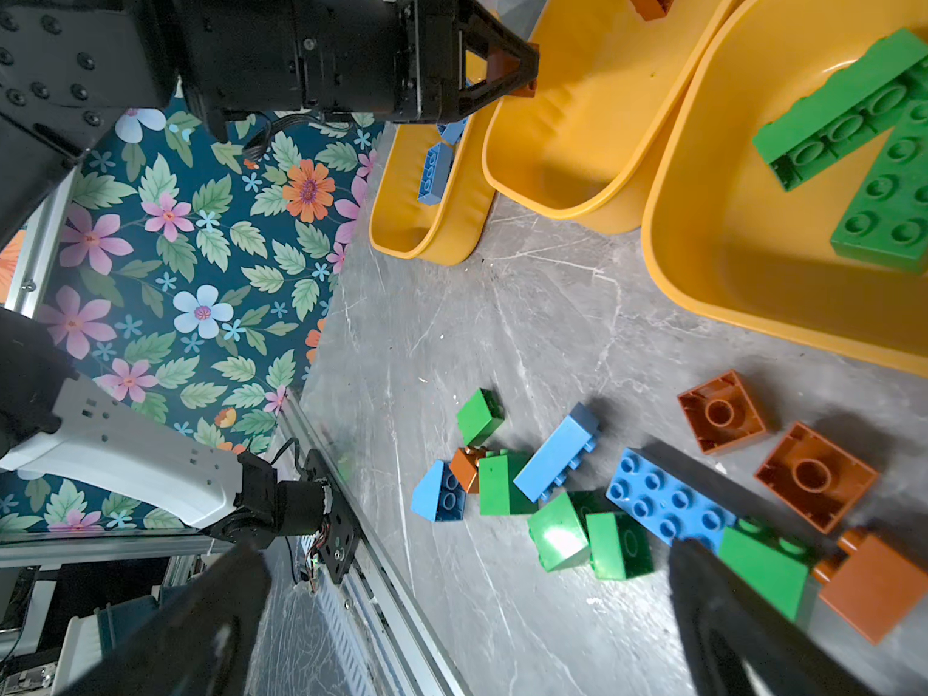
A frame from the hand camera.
### When packing items in order from the camera's right side to its left side, would the gripper be packed after the green brick seen at (620, 549)?
Options: no | yes
yes

### Moving your eyes downward from the top of the picture, which do you hit first: the blue brick seen at (664, 504) or the green lego seen at (855, 107)?
Options: the blue brick | the green lego
the green lego

### If the two objects switched spots, which would shift right in the camera's view, the green brick seen at (620, 549) or the green lego seen at (855, 107)?
Options: the green lego | the green brick
the green brick

### Is it accurate to tell a viewer of this photo that the blue brick seen at (664, 504) sits on the right side of the green lego seen at (855, 107)?
Options: no | yes
no

